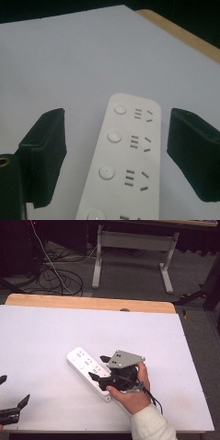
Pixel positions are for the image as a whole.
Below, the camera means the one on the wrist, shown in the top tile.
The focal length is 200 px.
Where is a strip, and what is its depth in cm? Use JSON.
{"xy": [126, 155], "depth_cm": 20.4}
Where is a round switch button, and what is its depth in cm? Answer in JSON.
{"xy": [106, 172], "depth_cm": 18.8}
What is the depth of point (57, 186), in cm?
20.8
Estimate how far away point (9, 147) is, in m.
0.23
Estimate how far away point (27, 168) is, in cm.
6.8
